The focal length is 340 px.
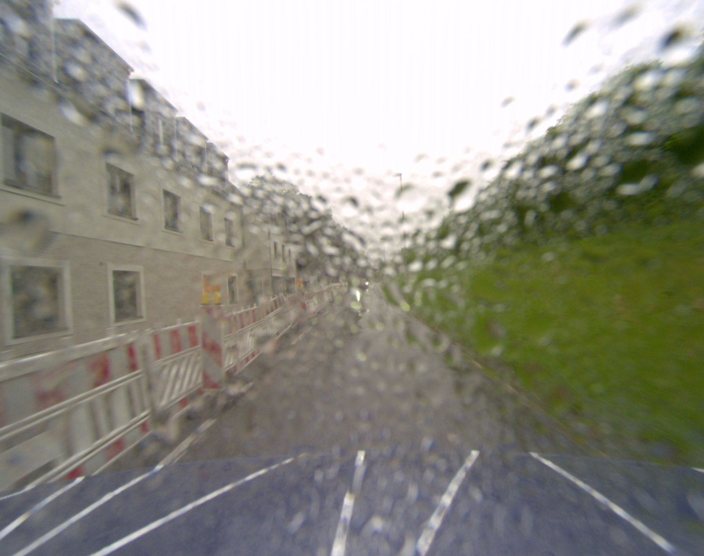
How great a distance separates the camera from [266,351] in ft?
24.0

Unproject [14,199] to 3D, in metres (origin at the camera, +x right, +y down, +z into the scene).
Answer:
(-6.43, -1.49, 6.70)

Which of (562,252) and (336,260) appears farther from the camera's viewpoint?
(336,260)

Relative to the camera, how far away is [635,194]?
746cm

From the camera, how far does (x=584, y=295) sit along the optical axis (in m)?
5.88

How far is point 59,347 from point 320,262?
41.0 meters

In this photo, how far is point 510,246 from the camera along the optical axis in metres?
13.6

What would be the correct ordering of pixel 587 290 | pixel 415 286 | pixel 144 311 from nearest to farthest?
1. pixel 587 290
2. pixel 144 311
3. pixel 415 286

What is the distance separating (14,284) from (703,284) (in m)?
11.2

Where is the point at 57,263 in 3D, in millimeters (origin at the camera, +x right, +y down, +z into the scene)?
(-6319, -301, 7476)

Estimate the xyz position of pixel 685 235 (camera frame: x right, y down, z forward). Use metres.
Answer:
(5.78, -0.74, 5.63)

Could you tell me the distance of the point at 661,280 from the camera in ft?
14.5

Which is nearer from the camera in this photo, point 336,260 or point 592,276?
point 592,276

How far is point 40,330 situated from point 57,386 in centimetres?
663

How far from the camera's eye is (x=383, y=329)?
1073cm

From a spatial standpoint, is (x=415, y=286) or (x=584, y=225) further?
(x=415, y=286)

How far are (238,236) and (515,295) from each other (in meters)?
14.4

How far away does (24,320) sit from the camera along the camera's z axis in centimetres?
692

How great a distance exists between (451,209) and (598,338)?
18091 millimetres

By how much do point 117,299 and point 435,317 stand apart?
362 inches

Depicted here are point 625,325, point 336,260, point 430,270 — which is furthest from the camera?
point 336,260

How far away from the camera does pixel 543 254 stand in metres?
9.43

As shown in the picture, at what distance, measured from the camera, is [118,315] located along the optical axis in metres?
9.41
